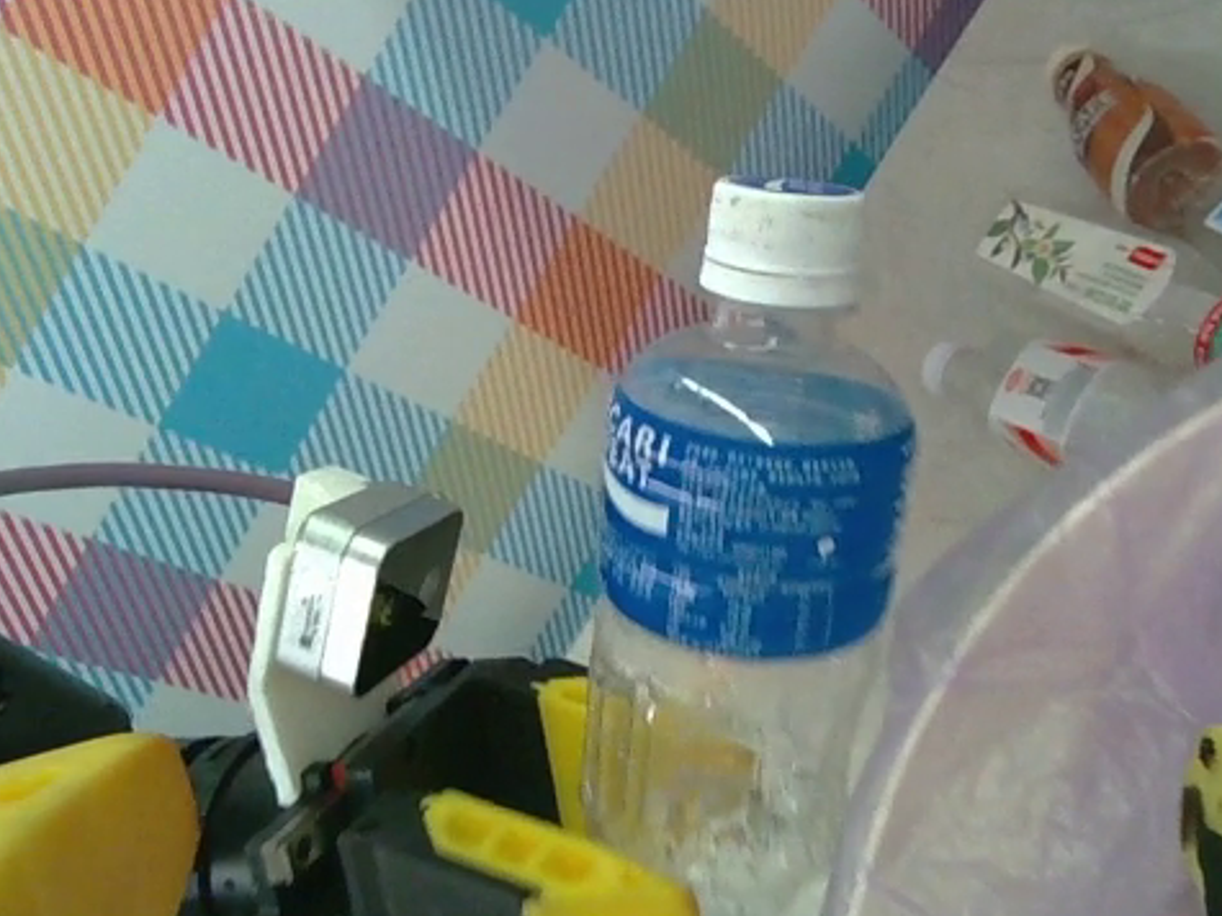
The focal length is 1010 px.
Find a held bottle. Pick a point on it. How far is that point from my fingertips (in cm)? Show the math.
Where the fingertips would meet: pixel (683, 783), depth ≈ 9.3 cm
Held bottle: pixel (760, 531), depth ≈ 18.7 cm
Ahead = object depth − fingertip depth = 18.7 − 9.3 = 9.4 cm
Right of the fingertips ≈ 1.6 cm
Down from the fingertips ≈ -1.1 cm
Straight-line distance = √(ahead² + right² + down²) = √(9.4² + 1.6² + (-1.1)²) = 9.6 cm
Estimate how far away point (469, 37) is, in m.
0.651
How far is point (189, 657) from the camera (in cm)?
71.0
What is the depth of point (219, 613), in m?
0.709
